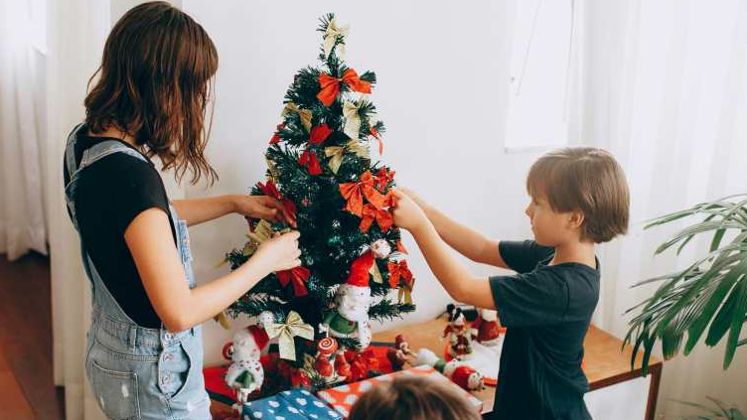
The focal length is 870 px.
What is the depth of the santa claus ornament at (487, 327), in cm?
243.6
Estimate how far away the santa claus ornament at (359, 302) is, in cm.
199.0
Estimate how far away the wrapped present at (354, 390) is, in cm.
203.5
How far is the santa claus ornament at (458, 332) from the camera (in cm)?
234.8
